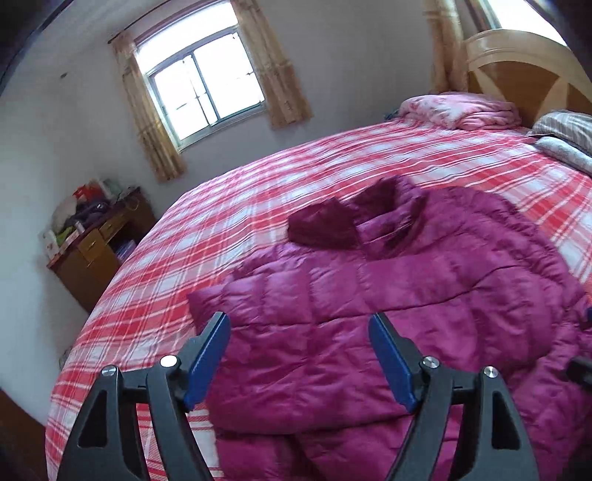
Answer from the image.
Relative to the camera, the magenta puffer jacket located at (407, 296) sits at a depth of 185 mm.
Measured point to point, the magenta puffer jacket located at (407, 296) and the surface at (126, 255) are 2143 mm apart.
The photo places the surface at (271, 409) at a depth of 127 mm.
The depth of the surface at (275, 160) is 1039 mm.
